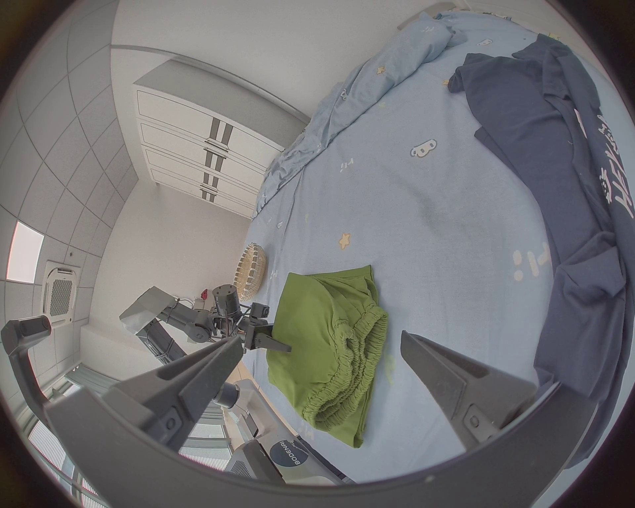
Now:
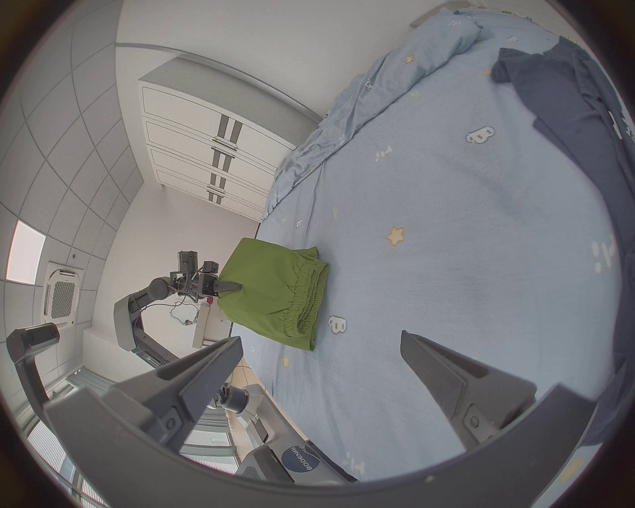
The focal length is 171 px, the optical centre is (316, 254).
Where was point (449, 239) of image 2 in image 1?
[380, 244]
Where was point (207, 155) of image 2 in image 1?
[200, 156]
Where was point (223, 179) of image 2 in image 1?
[216, 178]
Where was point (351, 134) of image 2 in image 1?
[326, 143]
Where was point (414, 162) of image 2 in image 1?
[367, 174]
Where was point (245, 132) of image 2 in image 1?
[236, 135]
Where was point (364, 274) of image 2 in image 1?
[320, 271]
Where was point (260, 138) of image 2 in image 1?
[250, 140]
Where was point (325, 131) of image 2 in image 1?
[306, 138]
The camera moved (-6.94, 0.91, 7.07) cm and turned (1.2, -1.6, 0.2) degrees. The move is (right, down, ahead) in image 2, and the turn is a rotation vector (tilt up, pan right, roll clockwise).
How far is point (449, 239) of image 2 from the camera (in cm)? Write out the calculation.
Same point in image 1: (380, 244)
Lens distortion: too large to triangulate
Depth ≈ 19.8 cm
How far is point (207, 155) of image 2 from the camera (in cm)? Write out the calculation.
Same point in image 1: (200, 156)
Lens distortion: too large to triangulate
Depth ≈ 137.6 cm
